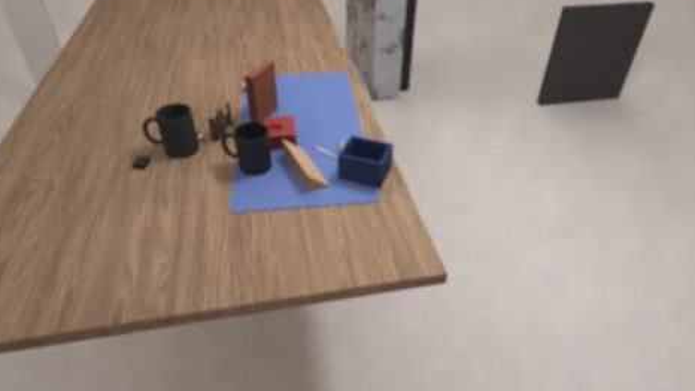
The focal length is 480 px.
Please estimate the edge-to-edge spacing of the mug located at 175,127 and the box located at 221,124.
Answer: 0.033 m
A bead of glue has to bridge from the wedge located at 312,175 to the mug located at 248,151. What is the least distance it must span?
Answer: 0.034 m
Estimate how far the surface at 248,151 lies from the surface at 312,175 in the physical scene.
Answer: 0.141 m
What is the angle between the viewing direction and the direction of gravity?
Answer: 50 degrees
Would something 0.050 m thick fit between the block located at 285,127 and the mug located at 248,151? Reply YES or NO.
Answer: NO
